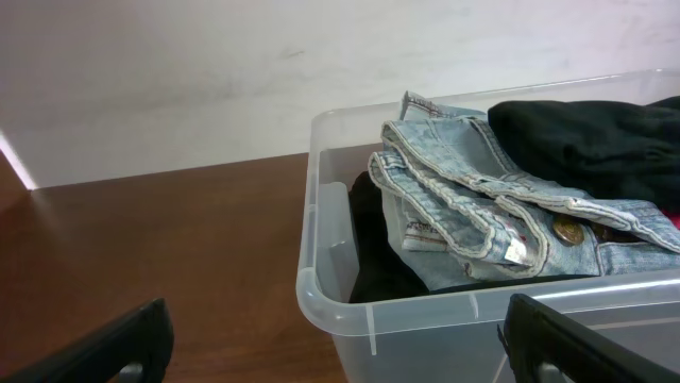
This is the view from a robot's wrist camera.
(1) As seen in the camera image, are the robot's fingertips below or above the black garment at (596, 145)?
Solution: In the camera image, the robot's fingertips are below the black garment at (596, 145).
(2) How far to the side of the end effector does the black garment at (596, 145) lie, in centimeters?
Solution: 16.4 cm right, more or less.
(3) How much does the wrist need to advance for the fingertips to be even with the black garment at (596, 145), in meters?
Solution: Something like 0.139 m.
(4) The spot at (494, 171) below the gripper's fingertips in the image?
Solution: No.
